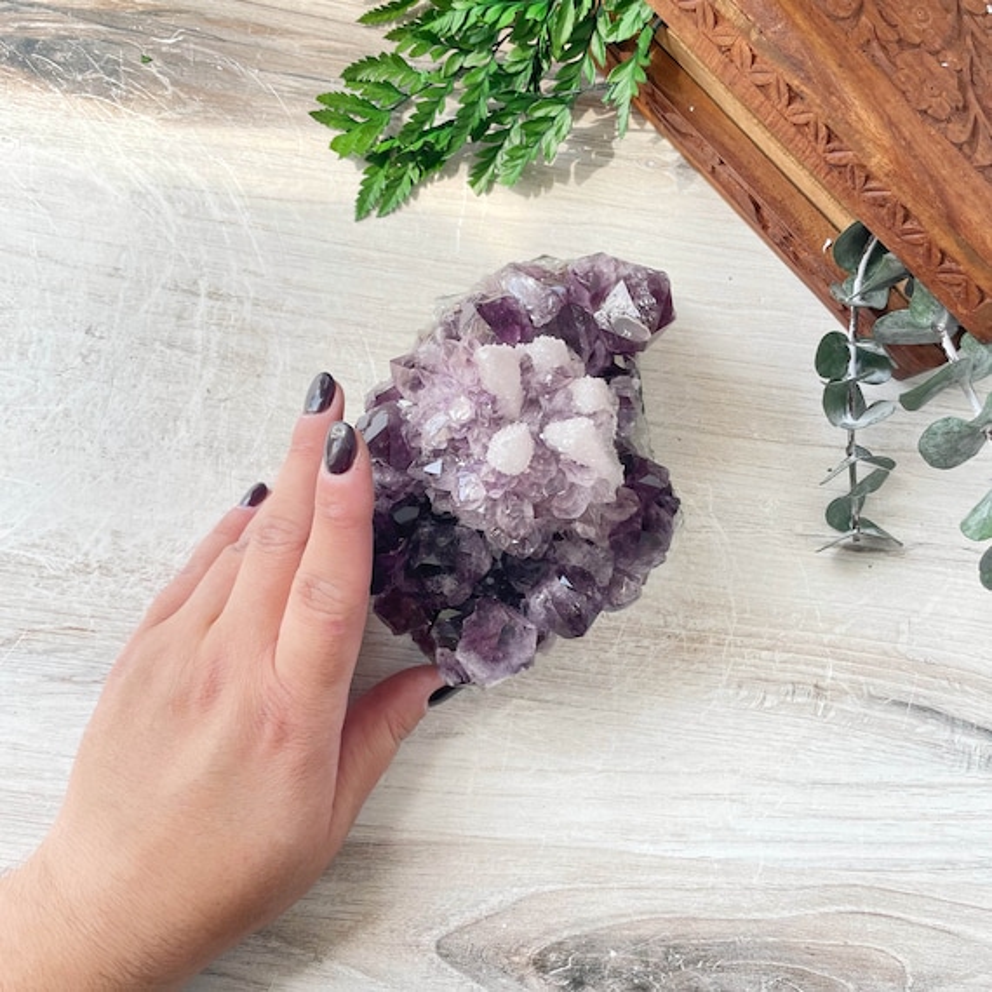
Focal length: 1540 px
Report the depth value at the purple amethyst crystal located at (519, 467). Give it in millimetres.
438 millimetres.
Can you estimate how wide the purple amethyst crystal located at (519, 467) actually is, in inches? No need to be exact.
4 inches.
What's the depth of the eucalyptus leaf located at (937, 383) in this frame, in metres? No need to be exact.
0.47 metres.
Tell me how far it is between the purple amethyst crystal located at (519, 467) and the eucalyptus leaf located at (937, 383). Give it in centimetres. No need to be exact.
13 centimetres.
